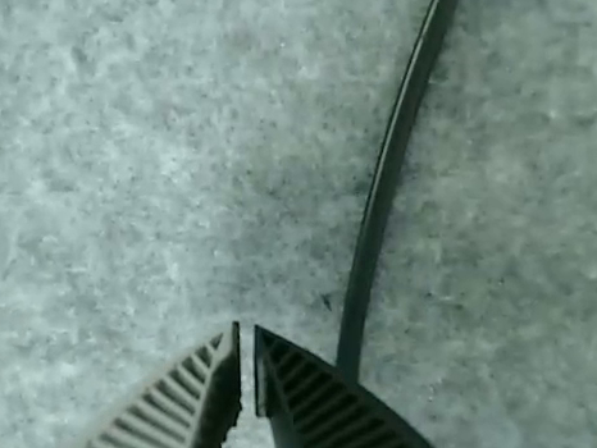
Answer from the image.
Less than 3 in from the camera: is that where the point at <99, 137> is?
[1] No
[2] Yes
[1]
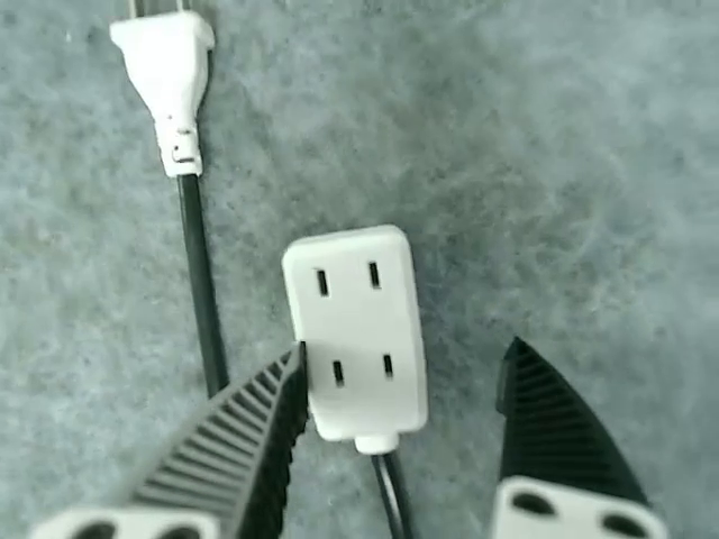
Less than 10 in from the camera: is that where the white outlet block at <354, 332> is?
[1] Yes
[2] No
[1]
